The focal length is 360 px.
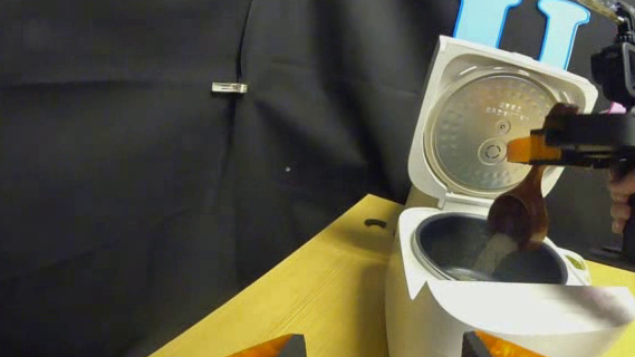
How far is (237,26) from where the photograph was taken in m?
0.82

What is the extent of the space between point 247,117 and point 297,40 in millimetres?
266

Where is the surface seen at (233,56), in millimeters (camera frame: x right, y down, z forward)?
(-224, -351, 853)

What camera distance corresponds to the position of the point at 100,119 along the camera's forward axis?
2.038 ft

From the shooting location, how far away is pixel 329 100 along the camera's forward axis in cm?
90.2

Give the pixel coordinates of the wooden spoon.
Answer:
(519, 209)

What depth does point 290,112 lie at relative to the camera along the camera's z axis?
92.8cm

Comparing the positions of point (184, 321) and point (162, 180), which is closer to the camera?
point (162, 180)

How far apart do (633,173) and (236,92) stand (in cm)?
86.9

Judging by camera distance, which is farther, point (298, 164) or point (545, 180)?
point (298, 164)

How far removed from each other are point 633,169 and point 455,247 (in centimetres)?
30.7

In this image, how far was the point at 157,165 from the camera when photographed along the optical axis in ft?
2.57

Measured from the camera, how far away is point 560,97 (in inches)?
15.01

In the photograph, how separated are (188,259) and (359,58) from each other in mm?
764

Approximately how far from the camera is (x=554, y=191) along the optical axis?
715 millimetres

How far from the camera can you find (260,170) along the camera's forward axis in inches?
38.98

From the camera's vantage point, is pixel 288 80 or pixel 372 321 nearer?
pixel 372 321

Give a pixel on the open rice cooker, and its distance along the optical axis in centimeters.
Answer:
(486, 306), 24.4 centimeters

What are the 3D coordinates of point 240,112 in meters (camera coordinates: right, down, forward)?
(-0.211, -0.200, 0.933)
